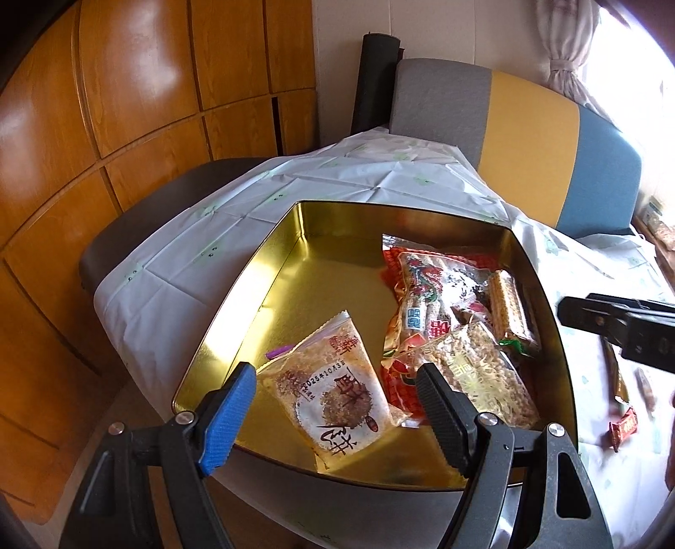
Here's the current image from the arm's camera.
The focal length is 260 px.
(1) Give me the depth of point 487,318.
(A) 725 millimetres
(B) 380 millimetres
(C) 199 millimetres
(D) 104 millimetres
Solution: (C) 199 millimetres
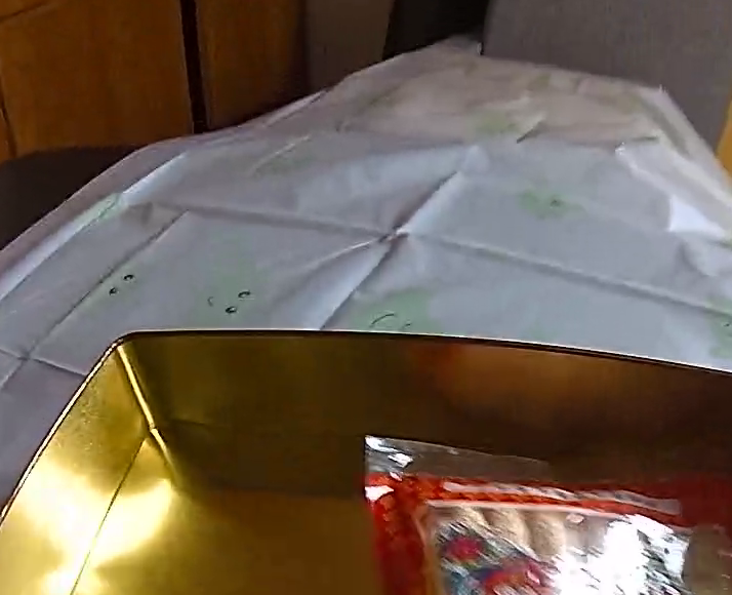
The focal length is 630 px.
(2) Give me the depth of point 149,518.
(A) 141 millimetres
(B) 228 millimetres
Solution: (B) 228 millimetres
